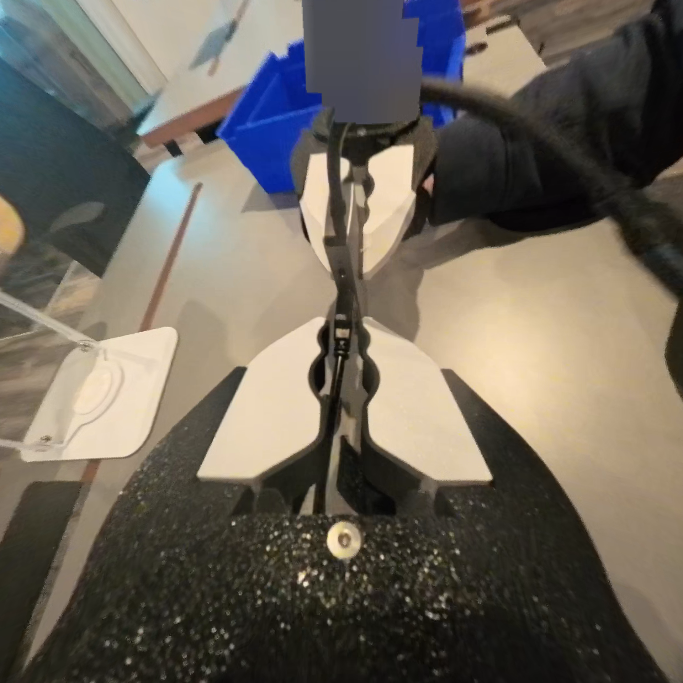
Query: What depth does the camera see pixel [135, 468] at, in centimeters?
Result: Its depth is about 31.0 centimeters.
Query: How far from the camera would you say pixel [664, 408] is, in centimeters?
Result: Its depth is about 18.9 centimeters.
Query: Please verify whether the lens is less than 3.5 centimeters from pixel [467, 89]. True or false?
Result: False
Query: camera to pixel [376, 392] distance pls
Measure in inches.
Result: Looks like 3.4 inches.
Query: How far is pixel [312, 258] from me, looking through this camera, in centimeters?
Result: About 36.7 centimeters.
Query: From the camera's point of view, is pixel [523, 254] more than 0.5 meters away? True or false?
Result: False
